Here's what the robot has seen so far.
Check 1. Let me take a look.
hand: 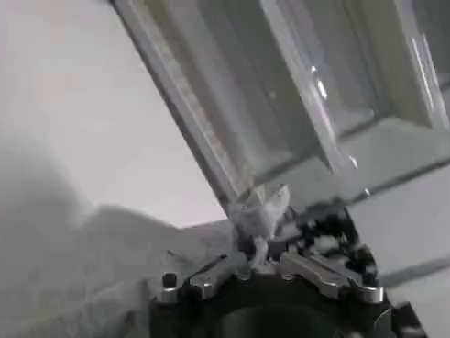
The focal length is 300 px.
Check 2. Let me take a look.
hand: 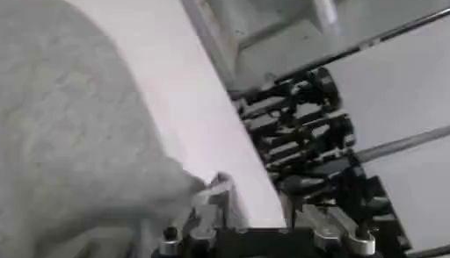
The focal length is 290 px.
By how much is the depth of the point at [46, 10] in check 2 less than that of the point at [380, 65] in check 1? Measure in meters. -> 0.98 meters.
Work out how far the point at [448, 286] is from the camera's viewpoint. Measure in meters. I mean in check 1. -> 1.83 meters.
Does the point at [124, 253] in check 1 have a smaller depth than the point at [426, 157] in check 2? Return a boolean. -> True
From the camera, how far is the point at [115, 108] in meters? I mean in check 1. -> 0.44 meters.
